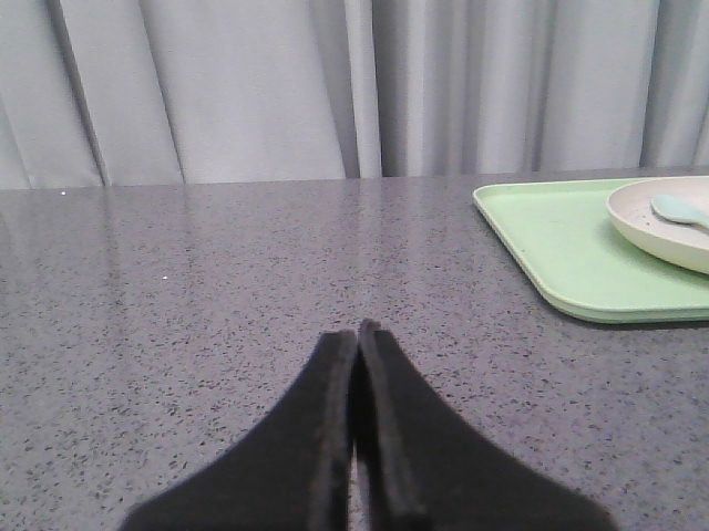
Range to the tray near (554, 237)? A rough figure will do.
I'd estimate 0.44 m.
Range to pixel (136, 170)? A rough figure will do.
I'd estimate 0.65 m.
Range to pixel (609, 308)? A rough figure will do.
I'd estimate 0.30 m.
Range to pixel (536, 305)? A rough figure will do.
I'd estimate 0.34 m.
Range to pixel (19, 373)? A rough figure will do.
I'd estimate 0.29 m.
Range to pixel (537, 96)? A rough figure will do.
I'd estimate 0.66 m.
